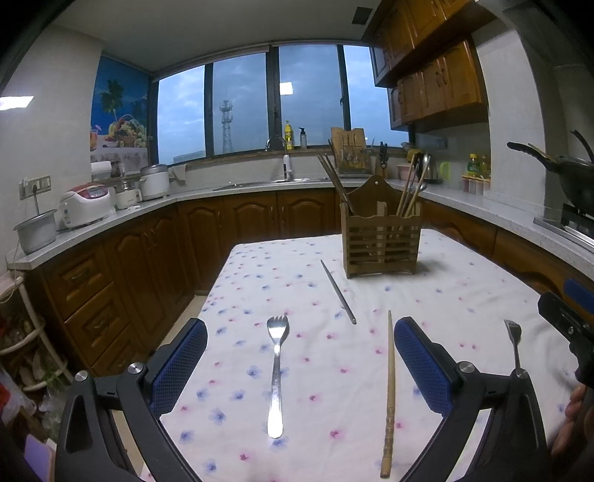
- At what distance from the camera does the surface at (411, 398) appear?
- Roughly 17.8 centimetres.
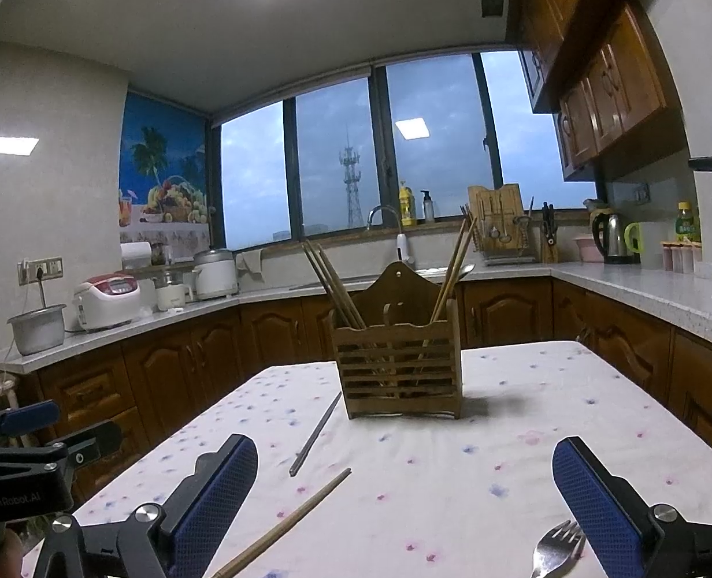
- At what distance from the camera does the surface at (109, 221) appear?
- Roughly 152.8 centimetres.
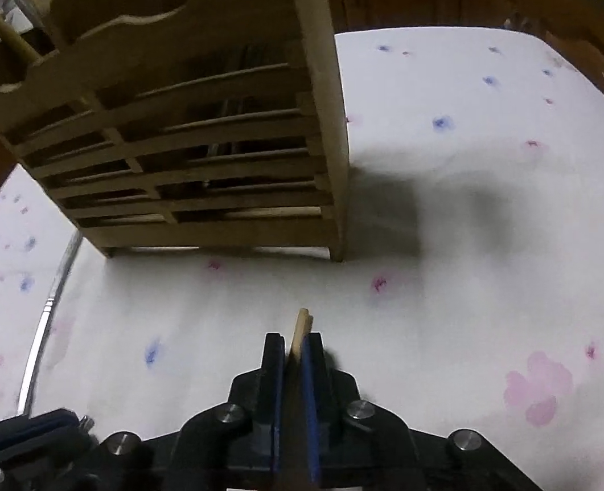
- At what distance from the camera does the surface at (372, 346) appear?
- Roughly 13.3 centimetres.
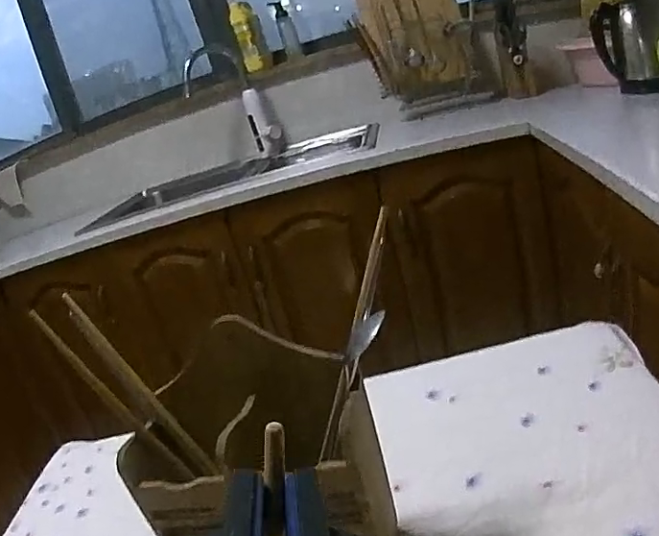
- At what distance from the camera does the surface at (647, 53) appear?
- Roughly 119.6 centimetres.
